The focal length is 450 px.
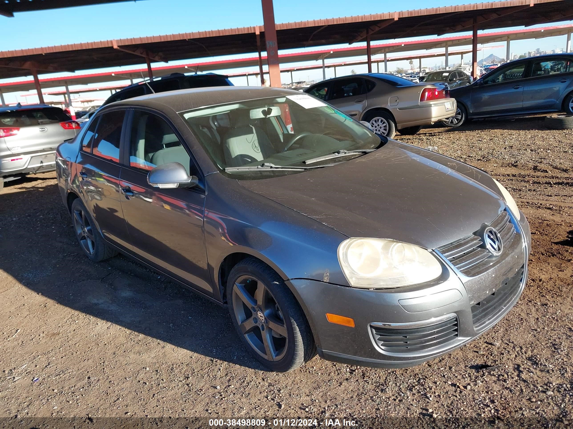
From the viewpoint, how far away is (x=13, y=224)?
646cm

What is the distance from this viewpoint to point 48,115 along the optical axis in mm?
8922

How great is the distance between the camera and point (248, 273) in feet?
8.64

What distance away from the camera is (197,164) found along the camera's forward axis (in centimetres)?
302

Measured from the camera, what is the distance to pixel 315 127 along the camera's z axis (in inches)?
148

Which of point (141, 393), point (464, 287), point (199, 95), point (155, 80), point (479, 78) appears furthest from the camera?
point (479, 78)

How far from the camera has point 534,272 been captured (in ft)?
11.7

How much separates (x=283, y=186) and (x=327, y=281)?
779 millimetres

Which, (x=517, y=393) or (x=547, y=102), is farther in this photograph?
(x=547, y=102)

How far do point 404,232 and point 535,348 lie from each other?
1.20m

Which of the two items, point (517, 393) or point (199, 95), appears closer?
point (517, 393)

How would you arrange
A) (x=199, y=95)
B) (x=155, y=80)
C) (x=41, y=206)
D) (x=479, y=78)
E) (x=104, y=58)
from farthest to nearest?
(x=104, y=58)
(x=479, y=78)
(x=155, y=80)
(x=41, y=206)
(x=199, y=95)

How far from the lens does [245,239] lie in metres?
2.56

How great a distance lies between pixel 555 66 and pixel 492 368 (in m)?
9.57

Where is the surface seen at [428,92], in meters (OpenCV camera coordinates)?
(3.01, -2.58, 9.43)

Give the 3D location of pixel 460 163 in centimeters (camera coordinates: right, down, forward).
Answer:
(135, -39, 345)

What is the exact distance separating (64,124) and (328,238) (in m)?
8.44

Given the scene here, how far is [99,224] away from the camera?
431 centimetres

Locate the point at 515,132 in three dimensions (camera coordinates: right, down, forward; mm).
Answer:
(4823, -1742, 9406)

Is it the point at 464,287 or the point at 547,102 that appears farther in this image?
the point at 547,102

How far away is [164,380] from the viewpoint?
2.82 m

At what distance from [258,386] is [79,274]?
2751mm

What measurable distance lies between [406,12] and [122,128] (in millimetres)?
16457
